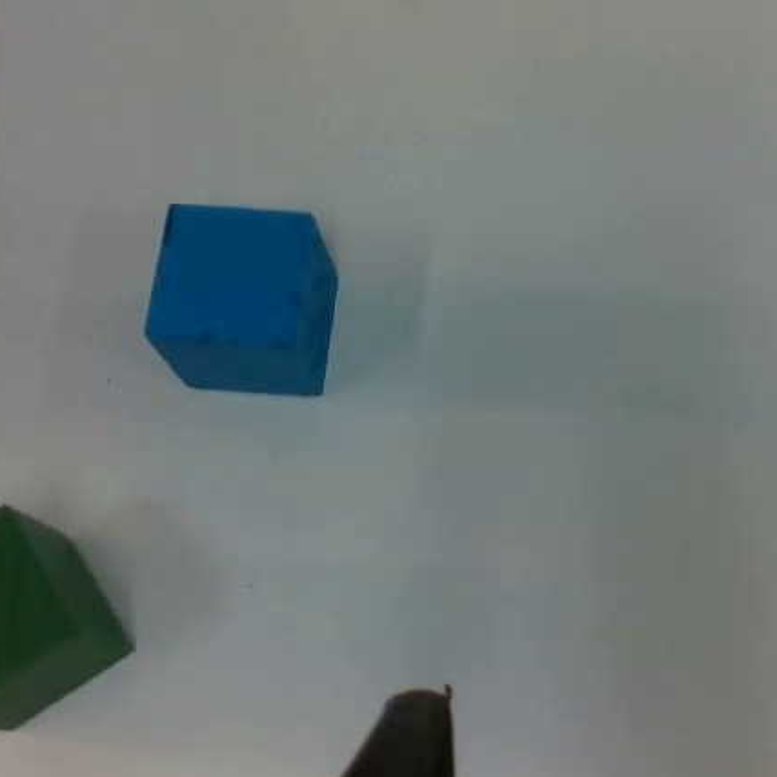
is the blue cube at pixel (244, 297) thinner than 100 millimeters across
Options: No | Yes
Yes
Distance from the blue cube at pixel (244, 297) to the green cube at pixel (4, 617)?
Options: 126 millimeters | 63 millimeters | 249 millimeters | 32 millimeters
126 millimeters
